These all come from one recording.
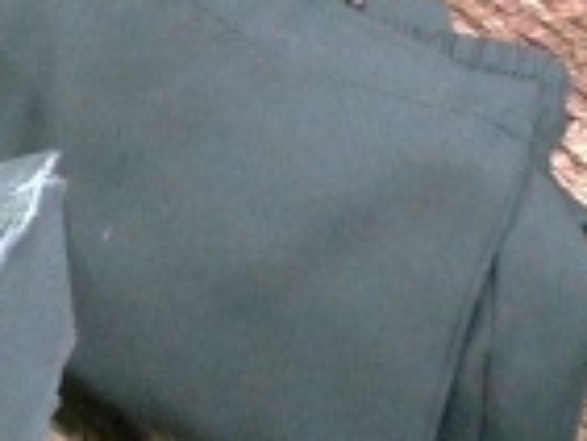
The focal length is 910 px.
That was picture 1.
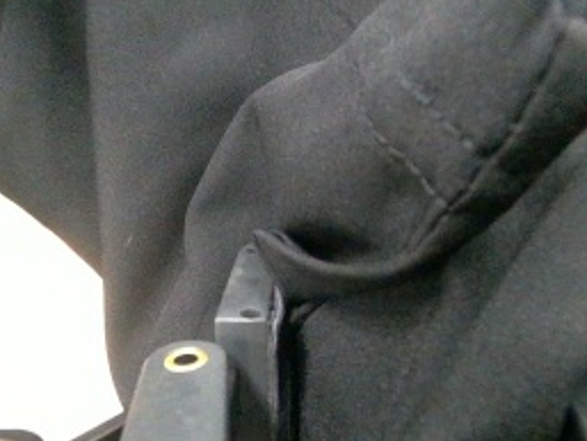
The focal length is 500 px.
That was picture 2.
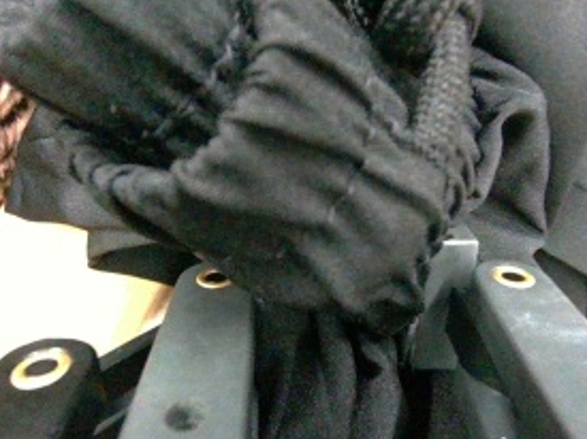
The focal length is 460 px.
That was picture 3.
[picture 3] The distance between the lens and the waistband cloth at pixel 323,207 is 6.4 cm.
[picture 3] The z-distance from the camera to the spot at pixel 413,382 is 8.5 cm.
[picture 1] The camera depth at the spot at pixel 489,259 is 20.9 cm.
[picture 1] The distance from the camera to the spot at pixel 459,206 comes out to 21.4 cm.
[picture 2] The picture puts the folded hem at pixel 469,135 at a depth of 6.6 cm.
